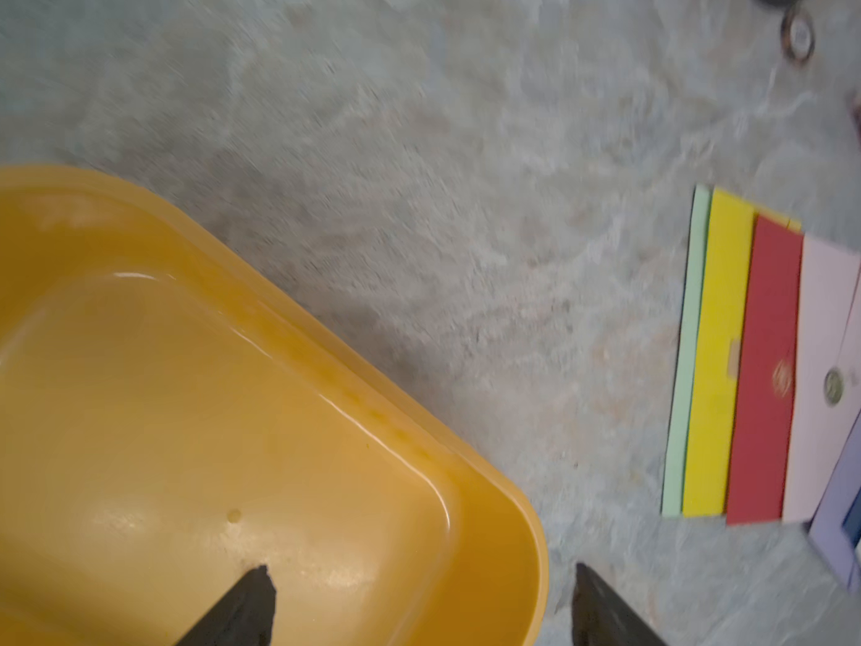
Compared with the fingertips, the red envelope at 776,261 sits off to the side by 27.7 cm right.
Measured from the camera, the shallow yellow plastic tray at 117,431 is 17.3 cm away.
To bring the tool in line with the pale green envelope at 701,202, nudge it right.
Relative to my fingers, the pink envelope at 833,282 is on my right.
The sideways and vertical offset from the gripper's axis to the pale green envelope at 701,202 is 19.7 cm right and 4.0 cm up.
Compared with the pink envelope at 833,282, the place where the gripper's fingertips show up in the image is lower.
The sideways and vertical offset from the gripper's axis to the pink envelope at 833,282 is 35.0 cm right and 2.7 cm down.
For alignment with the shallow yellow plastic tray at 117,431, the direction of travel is left.
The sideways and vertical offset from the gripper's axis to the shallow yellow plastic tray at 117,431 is 12.9 cm left and 2.0 cm down.
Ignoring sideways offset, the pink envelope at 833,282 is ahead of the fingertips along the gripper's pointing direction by 27.7 cm.
